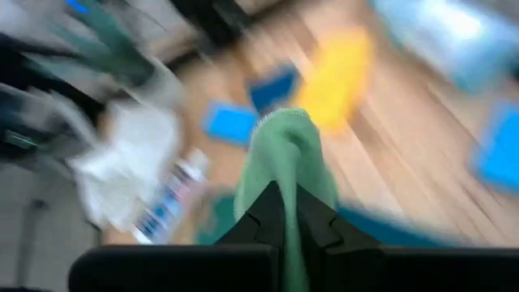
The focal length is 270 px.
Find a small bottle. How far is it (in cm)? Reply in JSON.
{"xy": [156, 224], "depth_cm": 43.3}
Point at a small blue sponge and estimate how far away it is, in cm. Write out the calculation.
Position in the image: (231, 120)
Edge pixels: (225, 140), (235, 106)
Apparent span = √((235 - 225)² + (140 - 106)²) = 35 px
True span ≈ 6.9 cm
Depth = focal length × true span / apparent span = 270 × 6.9 / 35 = 53.2 cm
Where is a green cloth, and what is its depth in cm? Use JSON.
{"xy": [285, 161], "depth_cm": 10.3}
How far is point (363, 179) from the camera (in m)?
0.384
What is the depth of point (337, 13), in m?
0.528
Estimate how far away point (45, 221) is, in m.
1.773
